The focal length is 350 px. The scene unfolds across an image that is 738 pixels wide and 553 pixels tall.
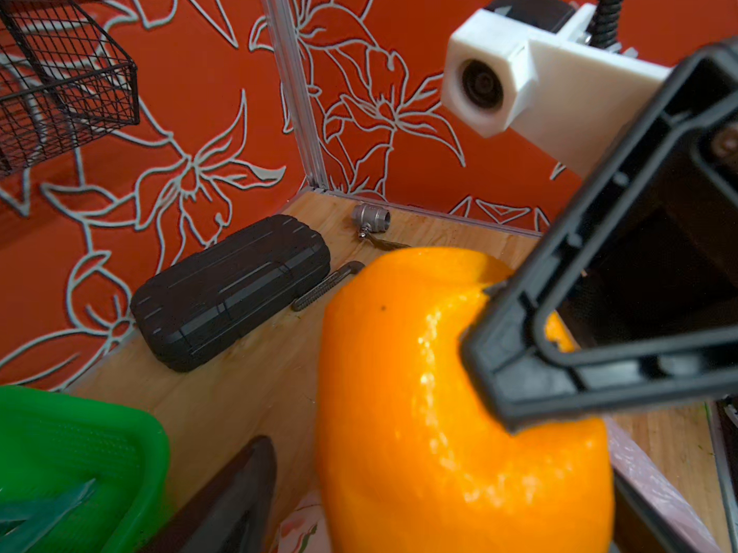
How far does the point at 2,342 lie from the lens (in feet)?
1.538

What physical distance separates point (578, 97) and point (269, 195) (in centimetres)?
71.7

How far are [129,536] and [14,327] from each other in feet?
1.081

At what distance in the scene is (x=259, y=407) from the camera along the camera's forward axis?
0.442 meters

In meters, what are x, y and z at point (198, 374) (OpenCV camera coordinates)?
(-0.212, 0.115, 0.491)

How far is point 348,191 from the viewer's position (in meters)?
0.849

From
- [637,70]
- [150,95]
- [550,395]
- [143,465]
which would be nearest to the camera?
[550,395]

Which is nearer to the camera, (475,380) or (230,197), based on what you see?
(475,380)

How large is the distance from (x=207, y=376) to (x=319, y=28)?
57.3cm

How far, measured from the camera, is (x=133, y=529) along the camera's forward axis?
285mm

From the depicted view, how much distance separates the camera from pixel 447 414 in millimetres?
58

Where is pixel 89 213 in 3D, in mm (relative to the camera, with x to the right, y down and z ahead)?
(-356, -78, 504)

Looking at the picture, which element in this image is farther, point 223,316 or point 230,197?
point 230,197

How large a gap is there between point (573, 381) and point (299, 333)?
0.473 meters

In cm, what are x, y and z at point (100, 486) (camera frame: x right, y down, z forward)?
(-26.2, 19.4, 40.5)

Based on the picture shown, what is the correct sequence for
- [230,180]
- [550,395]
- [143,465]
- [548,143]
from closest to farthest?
[550,395], [548,143], [143,465], [230,180]

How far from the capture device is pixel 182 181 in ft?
1.954

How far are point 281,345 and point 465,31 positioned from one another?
444 millimetres

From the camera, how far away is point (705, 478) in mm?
306

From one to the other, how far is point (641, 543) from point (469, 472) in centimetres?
3.6

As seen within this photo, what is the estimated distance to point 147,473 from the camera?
311mm

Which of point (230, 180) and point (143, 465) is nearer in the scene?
point (143, 465)

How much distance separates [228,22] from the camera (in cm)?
58.6
